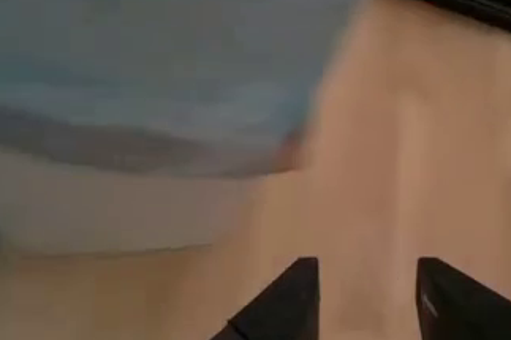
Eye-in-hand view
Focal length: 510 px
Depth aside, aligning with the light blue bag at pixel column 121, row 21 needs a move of 81 millimeters to the left and 50 millimeters up.
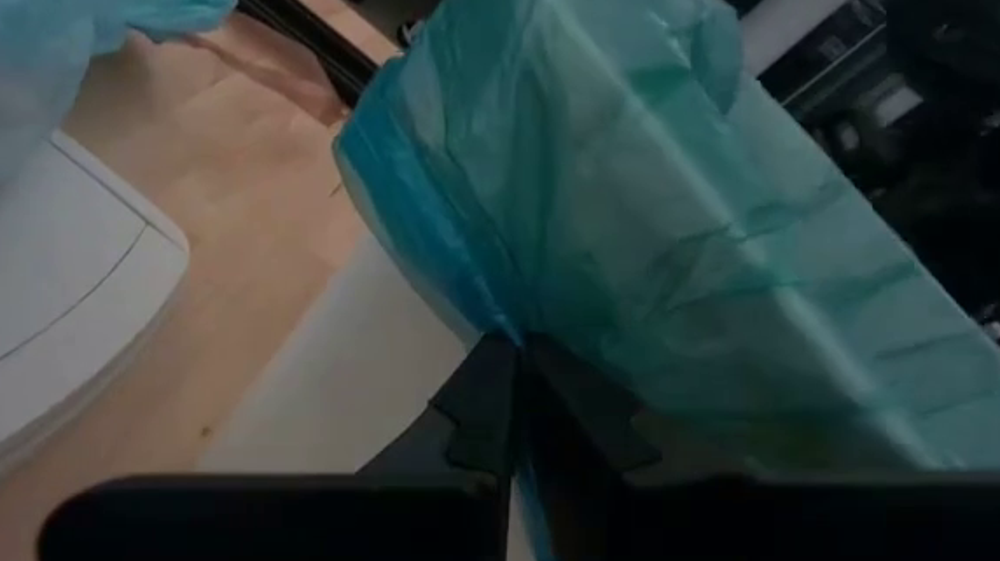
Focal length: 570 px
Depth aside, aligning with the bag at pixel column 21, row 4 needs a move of 186 millimeters to the left and 75 millimeters up.
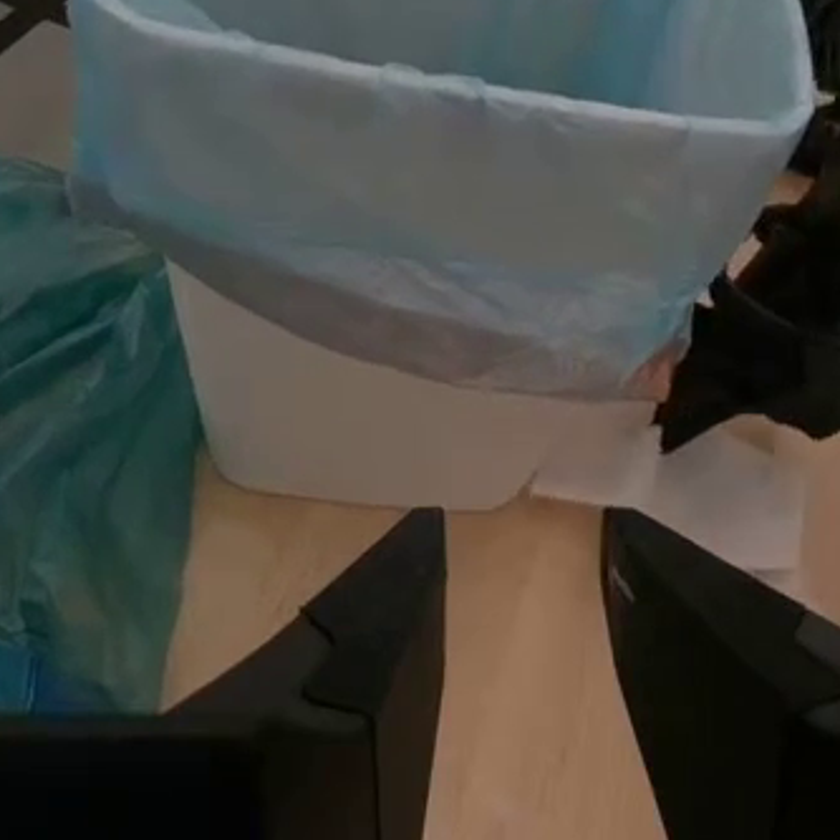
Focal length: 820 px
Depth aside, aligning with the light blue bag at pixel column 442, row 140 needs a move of 14 millimeters to the left and 47 millimeters up.
